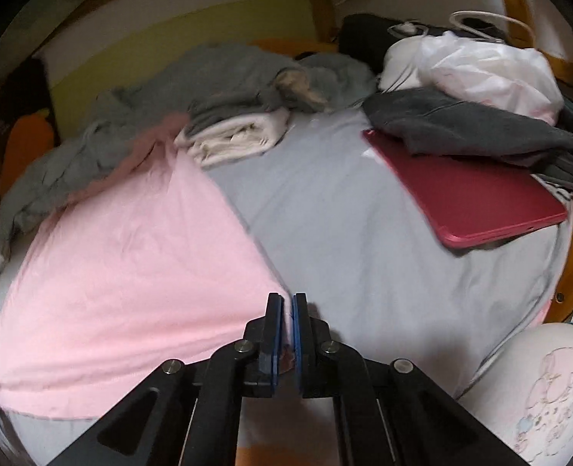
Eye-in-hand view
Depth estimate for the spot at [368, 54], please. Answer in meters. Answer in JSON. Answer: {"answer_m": 0.464}
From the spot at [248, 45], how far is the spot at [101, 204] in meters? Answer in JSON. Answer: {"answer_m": 0.707}
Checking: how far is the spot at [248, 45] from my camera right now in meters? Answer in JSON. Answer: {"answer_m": 0.628}
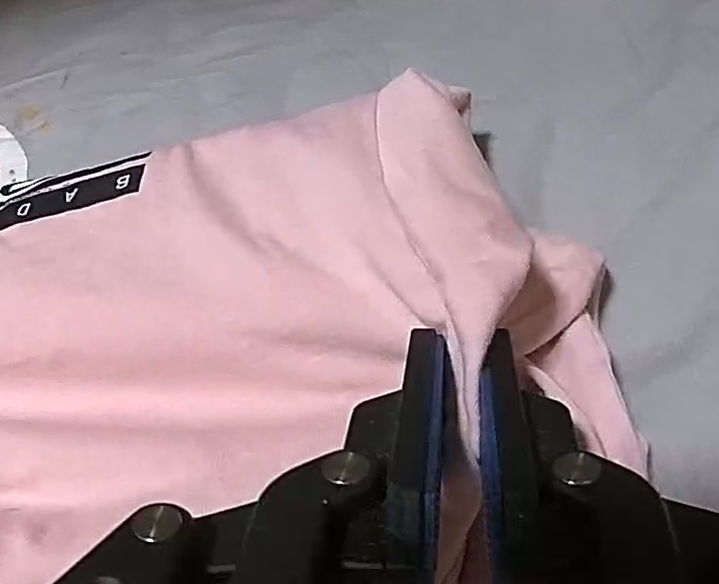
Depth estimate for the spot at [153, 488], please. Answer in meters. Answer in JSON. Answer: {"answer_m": 0.131}
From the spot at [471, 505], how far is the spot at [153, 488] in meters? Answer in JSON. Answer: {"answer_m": 0.070}
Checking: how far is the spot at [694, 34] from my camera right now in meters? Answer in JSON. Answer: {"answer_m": 0.212}
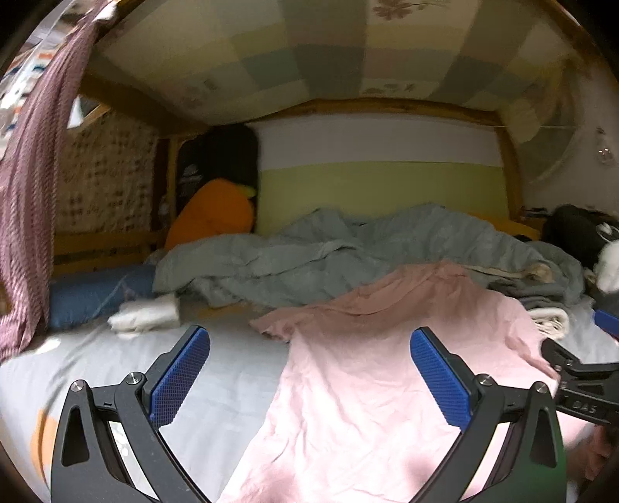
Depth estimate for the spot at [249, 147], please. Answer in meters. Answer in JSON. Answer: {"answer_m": 1.123}
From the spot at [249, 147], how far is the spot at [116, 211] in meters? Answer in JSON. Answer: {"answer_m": 0.751}
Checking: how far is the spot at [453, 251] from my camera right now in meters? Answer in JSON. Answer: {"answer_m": 0.697}
